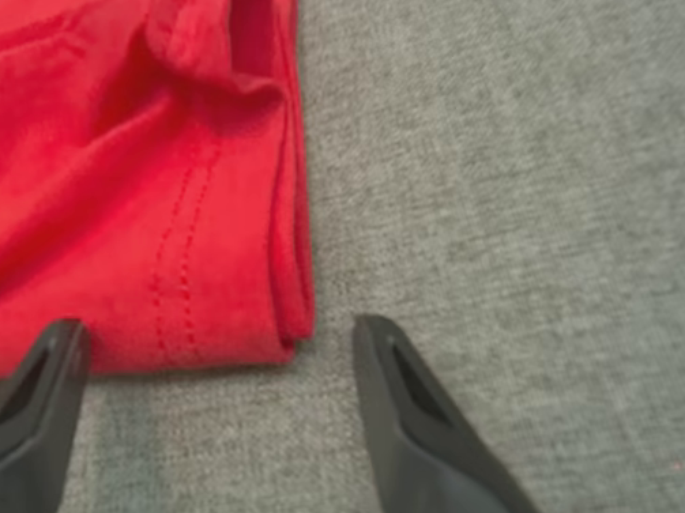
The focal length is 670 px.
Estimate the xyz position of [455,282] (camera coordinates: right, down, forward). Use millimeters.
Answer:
(15, 4, 100)

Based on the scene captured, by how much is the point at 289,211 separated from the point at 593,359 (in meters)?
0.045

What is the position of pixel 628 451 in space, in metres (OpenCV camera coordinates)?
(0.033, 0.023, 0.086)

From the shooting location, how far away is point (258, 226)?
0.327 feet

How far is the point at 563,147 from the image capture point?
107mm

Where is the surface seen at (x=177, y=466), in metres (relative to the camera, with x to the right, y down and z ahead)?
(-0.023, 0.030, 0.093)

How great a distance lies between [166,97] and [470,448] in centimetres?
7.8

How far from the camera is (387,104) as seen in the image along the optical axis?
117mm

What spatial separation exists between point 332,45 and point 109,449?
8.2cm

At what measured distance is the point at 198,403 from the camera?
97 mm

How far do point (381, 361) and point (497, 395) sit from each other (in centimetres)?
1.6

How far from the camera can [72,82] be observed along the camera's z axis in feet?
0.393

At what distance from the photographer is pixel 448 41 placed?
0.401 feet

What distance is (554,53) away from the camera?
0.381 feet

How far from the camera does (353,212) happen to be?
10.8 cm

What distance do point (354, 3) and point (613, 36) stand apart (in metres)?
0.045

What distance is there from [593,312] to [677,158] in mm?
26

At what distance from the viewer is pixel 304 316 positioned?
0.320ft
